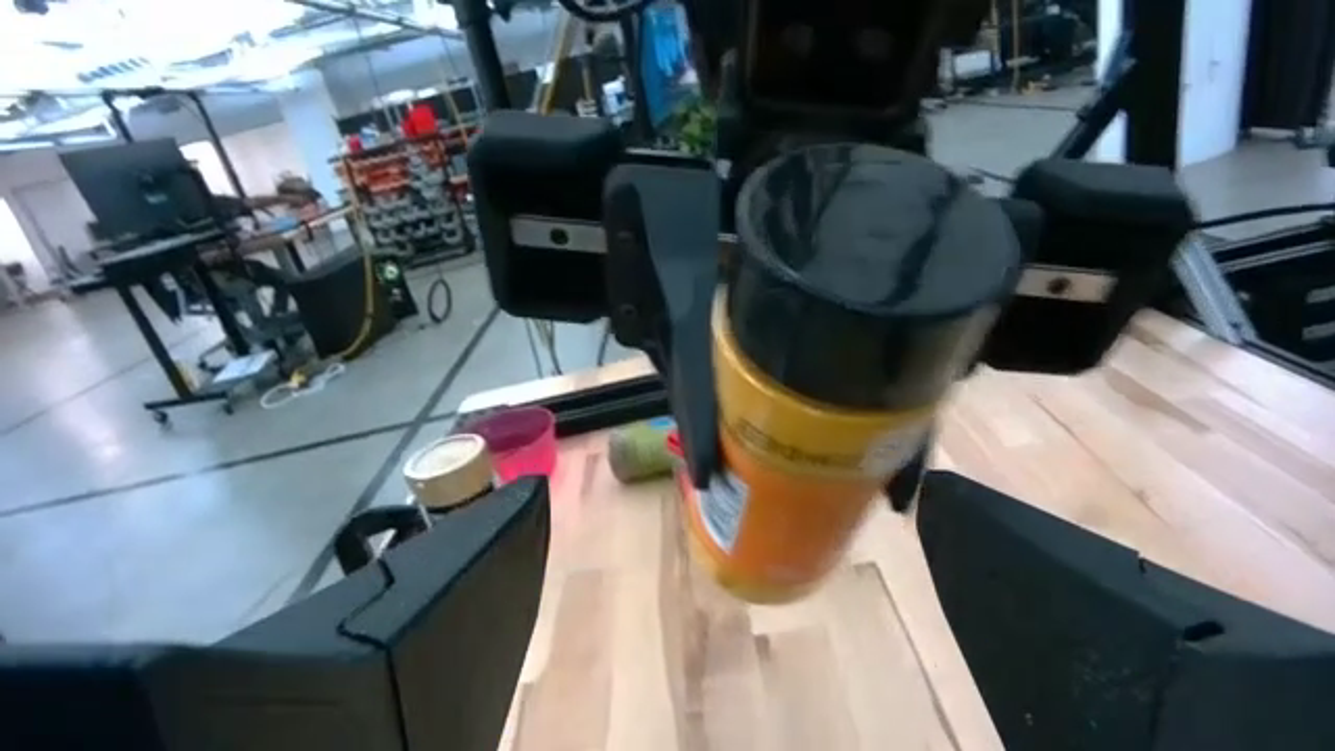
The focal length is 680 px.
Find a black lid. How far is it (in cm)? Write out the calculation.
Pixel: (879, 270)
Edge pixels: (739, 264), (1011, 291)
Span in the image = sqrt((1011 - 739)^2 + (291 - 264)^2) = 273 px
Real span ≈ 4.0 cm
Depth = focal length * real span / span in the image = 680 * 4.0 / 273 = 10.0 cm
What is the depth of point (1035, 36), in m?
4.742
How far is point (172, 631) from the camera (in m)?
2.007
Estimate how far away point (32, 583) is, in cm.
245.6
